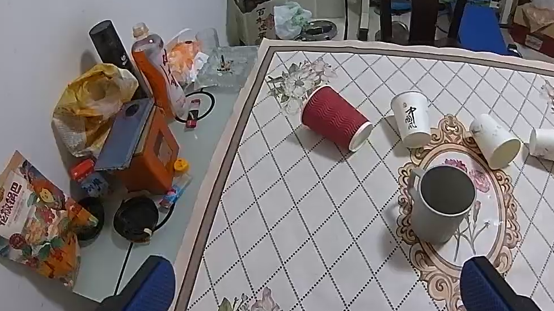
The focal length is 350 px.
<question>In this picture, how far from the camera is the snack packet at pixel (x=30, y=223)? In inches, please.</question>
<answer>The snack packet at pixel (x=30, y=223) sits about 16.3 in away.</answer>
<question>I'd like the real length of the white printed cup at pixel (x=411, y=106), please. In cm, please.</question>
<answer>That's around 10.2 cm.</answer>
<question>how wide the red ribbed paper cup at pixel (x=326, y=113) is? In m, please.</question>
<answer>0.072 m, roughly.</answer>
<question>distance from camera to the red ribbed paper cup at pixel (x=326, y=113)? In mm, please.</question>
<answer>Estimated at 597 mm.</answer>
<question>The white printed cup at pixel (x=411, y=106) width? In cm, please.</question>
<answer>Somewhere near 6.1 cm.</answer>
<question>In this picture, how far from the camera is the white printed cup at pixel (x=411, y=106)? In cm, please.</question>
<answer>The depth is 60.3 cm.</answer>
